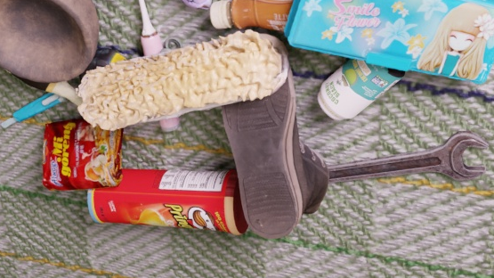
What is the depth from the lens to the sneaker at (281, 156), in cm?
100.9
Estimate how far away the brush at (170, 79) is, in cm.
97.5
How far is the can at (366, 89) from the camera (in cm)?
94.8
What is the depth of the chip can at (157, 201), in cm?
112.2
